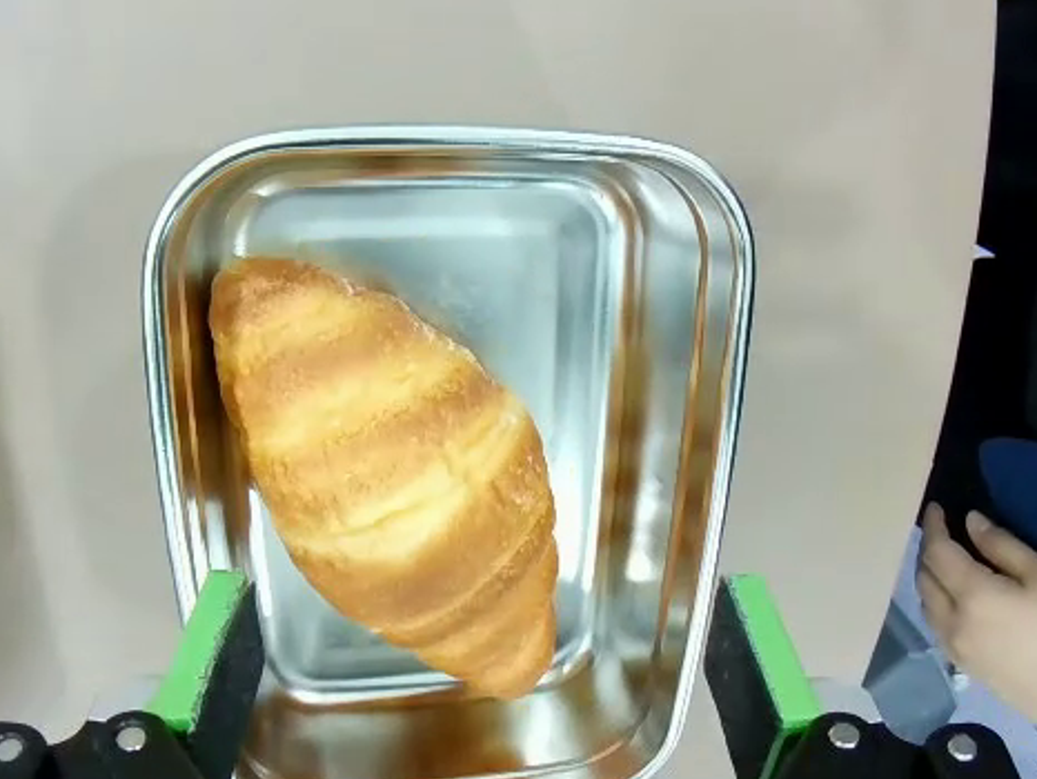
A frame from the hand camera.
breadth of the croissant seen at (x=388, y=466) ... 6.5 centimeters
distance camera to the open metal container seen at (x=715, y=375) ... 18.5 centimeters
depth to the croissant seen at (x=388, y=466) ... 17.5 centimeters
